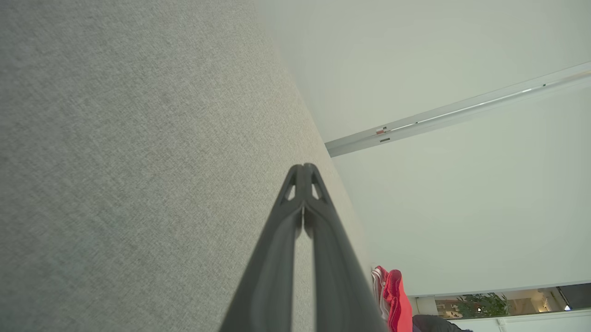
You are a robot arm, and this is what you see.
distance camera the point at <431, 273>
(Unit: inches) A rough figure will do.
44 inches.
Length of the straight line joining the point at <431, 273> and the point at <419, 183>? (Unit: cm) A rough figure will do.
58 centimeters.
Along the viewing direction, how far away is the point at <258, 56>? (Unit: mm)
323 millimeters.
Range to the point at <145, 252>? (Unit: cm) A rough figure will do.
14 centimeters.
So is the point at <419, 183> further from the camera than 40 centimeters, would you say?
Yes.
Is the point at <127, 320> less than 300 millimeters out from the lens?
Yes.
